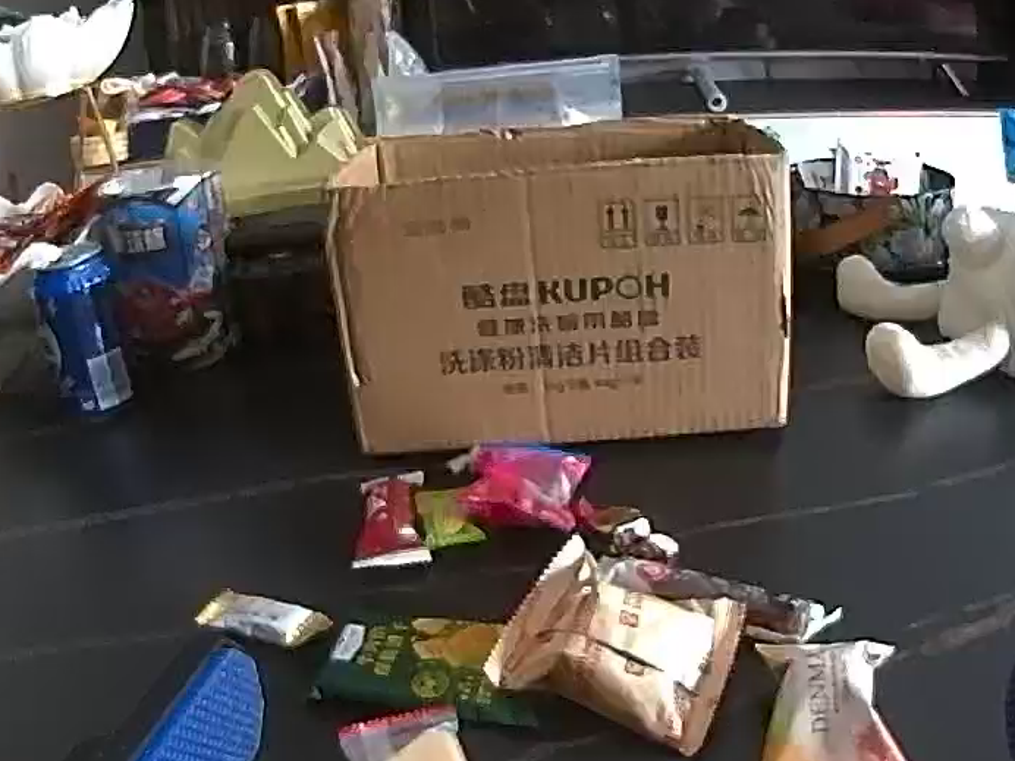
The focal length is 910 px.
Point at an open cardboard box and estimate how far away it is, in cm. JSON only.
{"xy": [568, 299], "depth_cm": 45.0}
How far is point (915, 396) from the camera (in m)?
0.522
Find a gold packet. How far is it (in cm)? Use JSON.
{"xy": [263, 618], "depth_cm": 35.1}
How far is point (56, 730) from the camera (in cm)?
29.4
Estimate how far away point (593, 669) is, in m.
0.304
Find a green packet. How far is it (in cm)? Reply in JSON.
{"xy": [421, 664], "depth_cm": 32.7}
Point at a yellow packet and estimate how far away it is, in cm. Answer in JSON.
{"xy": [826, 732], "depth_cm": 28.3}
